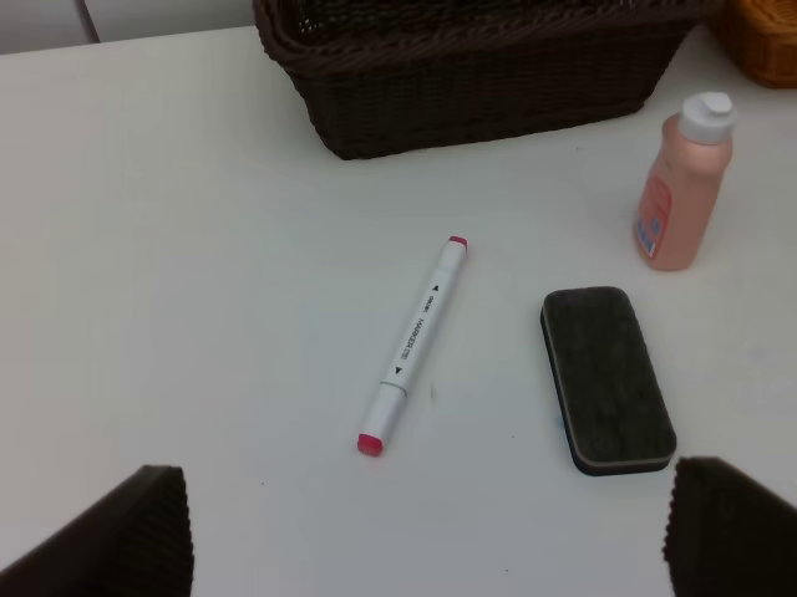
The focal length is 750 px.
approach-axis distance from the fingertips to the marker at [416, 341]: 11.9 inches.
